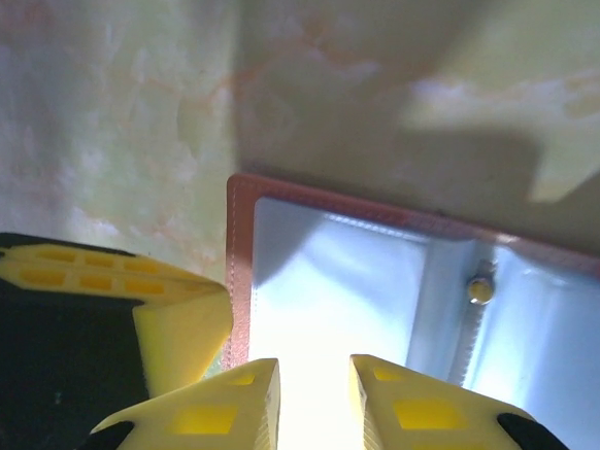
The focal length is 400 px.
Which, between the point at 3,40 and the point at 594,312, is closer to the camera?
the point at 594,312

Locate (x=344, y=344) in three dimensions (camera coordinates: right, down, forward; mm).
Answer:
(14, 38, 126)

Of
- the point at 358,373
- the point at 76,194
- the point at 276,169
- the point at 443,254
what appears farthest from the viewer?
the point at 76,194

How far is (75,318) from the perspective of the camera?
0.290 ft

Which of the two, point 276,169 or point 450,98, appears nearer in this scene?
point 450,98

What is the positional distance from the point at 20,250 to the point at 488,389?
5.26 inches

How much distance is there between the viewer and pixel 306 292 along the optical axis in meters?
0.129

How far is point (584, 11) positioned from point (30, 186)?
238mm

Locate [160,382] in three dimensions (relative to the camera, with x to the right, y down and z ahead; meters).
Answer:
(-0.035, 0.040, 0.102)

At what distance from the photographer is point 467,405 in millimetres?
67

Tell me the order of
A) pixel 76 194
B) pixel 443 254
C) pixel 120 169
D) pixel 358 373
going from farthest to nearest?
pixel 76 194 > pixel 120 169 > pixel 443 254 > pixel 358 373

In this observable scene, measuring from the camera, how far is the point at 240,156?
132mm

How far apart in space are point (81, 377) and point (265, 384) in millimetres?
45

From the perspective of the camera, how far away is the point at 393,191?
0.108 metres

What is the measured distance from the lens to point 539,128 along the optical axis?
87 mm

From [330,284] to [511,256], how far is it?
0.168ft

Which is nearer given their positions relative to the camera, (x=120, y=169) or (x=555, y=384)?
(x=555, y=384)

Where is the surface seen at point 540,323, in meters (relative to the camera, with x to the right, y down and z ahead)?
(0.057, 0.023, 0.094)

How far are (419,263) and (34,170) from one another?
19.6cm

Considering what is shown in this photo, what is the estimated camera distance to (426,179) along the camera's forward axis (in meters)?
0.103

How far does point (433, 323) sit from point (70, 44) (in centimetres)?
17.3

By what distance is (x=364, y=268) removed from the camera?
11.4cm

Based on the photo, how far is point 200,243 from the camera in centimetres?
15.3
